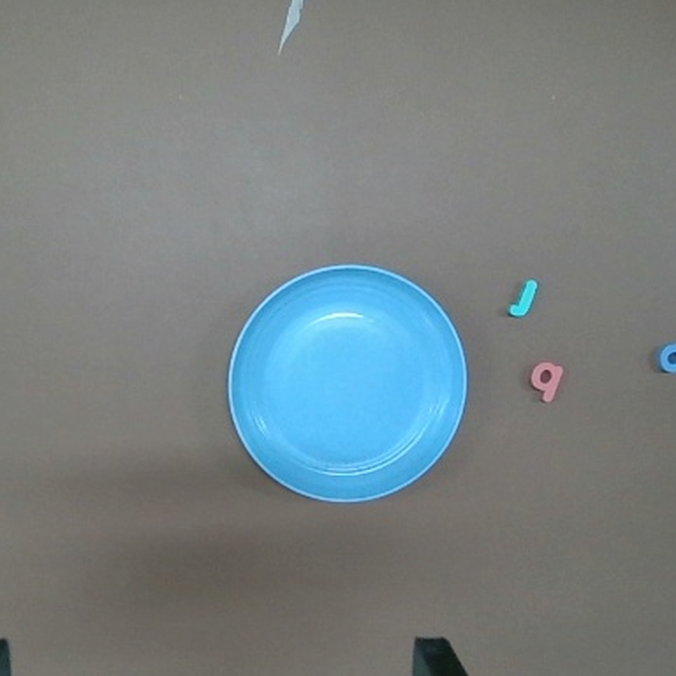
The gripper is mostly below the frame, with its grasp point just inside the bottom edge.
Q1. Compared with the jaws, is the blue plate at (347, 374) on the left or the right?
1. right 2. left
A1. 1

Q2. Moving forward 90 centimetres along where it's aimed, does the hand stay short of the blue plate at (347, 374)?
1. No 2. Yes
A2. 1

